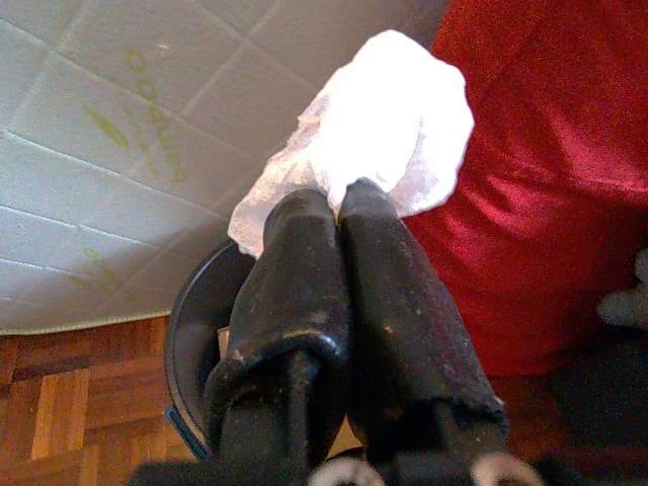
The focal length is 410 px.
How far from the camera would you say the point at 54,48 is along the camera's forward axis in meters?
0.26

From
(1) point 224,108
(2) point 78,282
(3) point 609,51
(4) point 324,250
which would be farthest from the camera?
(2) point 78,282

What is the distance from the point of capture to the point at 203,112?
328 mm

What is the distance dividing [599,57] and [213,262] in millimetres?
380

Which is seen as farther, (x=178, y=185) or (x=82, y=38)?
(x=178, y=185)

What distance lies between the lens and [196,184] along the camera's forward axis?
15.65 inches

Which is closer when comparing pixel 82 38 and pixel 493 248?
pixel 82 38

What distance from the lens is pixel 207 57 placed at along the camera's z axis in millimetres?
289

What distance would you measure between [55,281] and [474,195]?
0.49m

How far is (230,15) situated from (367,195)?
9.58 inches

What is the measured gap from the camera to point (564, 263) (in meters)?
0.35

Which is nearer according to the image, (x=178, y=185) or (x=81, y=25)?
(x=81, y=25)

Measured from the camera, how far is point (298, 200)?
0.250 feet

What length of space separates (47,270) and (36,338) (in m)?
0.24

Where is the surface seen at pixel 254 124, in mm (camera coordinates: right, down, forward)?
(-60, -97, 347)

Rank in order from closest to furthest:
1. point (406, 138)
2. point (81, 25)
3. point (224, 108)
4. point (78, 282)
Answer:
point (406, 138), point (81, 25), point (224, 108), point (78, 282)

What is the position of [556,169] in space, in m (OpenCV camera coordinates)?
(0.139, -0.041, 0.244)

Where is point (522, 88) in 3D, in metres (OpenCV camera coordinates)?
(0.103, -0.078, 0.211)

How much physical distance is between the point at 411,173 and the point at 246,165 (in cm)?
29.6

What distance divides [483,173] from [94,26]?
0.27 m

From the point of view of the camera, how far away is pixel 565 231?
305 millimetres

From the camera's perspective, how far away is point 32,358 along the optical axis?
0.63 meters

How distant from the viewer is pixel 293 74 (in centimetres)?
31.5
